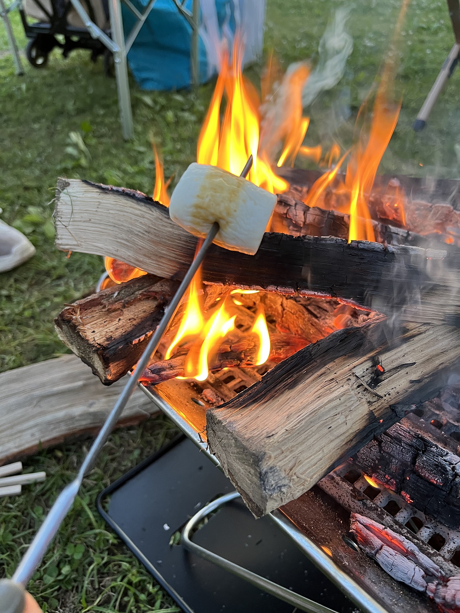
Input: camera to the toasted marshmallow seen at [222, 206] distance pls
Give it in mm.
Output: In camera coordinates, the toasted marshmallow seen at [222, 206] has a depth of 236mm.
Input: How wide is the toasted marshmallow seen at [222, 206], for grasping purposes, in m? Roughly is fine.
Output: To fit around the toasted marshmallow seen at [222, 206], the fingers should spread 0.03m.
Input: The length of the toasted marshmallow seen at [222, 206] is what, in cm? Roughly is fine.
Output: End to end, the toasted marshmallow seen at [222, 206] spans about 4cm.
